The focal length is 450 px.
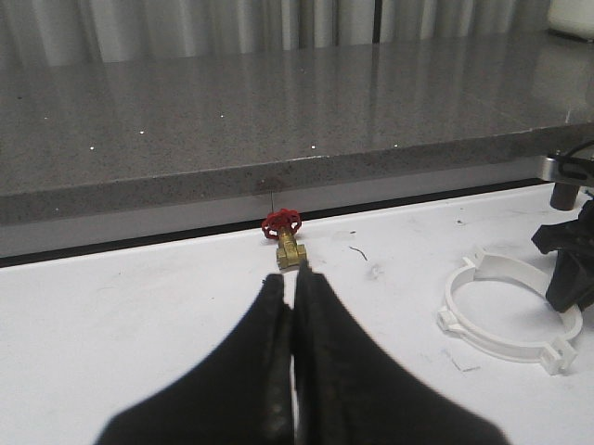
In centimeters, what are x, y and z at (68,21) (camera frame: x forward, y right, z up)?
(103.3, -51.7, 40.6)

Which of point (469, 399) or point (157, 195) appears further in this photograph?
point (157, 195)

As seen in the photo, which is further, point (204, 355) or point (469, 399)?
point (204, 355)

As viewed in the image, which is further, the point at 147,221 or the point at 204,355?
the point at 147,221

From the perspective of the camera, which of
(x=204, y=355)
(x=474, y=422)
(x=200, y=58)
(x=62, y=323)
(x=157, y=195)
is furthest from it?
(x=200, y=58)

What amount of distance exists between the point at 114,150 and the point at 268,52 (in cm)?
61.5

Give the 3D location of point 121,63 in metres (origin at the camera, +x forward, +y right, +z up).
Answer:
(1.059, -0.408, 0.320)

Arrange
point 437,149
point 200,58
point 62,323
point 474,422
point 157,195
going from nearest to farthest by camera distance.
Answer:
point 474,422, point 62,323, point 157,195, point 437,149, point 200,58

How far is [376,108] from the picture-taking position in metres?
0.744

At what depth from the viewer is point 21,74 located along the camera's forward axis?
3.259 feet

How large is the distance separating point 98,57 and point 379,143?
0.799 m

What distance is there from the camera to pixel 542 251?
40.9 centimetres

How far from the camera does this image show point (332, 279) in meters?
0.522

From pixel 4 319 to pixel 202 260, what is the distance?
0.699ft

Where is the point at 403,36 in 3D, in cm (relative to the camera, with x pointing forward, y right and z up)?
(121.2, 27.9, 43.8)

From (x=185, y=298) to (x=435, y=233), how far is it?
0.325 metres

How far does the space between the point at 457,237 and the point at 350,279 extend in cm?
16.4

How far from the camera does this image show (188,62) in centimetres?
105.2

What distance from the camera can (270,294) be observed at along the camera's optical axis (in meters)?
0.110

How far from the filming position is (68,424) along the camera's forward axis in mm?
374

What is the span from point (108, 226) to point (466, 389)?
0.443 meters

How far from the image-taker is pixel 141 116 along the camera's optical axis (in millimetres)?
737

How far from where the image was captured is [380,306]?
48.1 cm
